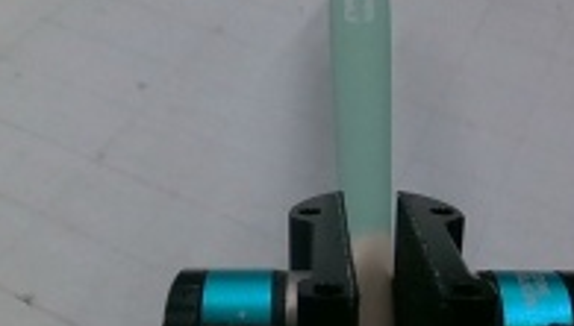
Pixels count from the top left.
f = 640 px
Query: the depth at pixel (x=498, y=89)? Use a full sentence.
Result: Measured from the camera, pixel (x=498, y=89) is 18.7 cm away.
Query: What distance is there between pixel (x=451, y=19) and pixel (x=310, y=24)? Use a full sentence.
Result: Pixel (x=310, y=24) lies at a distance from pixel (x=451, y=19) of about 4.6 cm.
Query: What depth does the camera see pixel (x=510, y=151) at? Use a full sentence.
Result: The camera depth at pixel (x=510, y=151) is 17.0 cm.
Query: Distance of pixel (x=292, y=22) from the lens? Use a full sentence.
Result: The camera is separated from pixel (x=292, y=22) by 20.5 cm.
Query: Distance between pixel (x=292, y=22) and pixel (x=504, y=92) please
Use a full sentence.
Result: From pixel (x=292, y=22) to pixel (x=504, y=92) it is 6.8 cm.
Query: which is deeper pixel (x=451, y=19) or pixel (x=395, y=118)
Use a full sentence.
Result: Comparing pixel (x=395, y=118) and pixel (x=451, y=19), the more distant object is pixel (x=451, y=19).
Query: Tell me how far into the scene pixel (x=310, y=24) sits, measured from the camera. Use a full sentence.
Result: Along the camera's viewing axis, pixel (x=310, y=24) is 20.4 cm out.
